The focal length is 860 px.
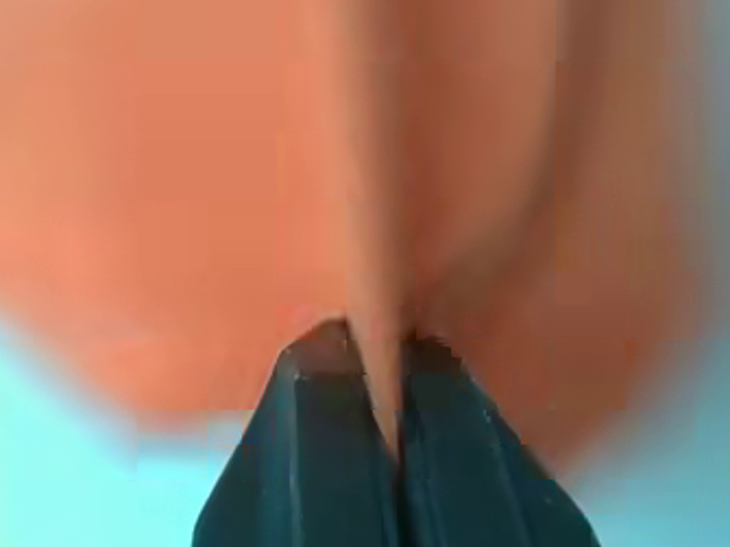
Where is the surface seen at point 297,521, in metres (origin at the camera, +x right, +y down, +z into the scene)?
(-0.005, 0.019, 0.064)

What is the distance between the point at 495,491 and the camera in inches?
2.68

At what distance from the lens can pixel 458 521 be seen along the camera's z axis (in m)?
0.065

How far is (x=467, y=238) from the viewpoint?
9.6 cm

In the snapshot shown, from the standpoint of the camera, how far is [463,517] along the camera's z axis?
0.215ft

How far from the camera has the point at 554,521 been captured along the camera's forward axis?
0.226ft

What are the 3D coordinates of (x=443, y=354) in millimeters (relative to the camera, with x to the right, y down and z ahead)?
(7, 8, 82)

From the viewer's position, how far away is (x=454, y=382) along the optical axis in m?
0.078

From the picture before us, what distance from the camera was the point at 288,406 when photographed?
0.075 metres

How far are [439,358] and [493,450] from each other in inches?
0.48

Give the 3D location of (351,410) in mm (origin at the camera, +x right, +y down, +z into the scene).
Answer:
(-1, 12, 74)

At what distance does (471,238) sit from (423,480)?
1.37 inches

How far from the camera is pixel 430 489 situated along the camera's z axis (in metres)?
0.067

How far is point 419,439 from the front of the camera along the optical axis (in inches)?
2.82
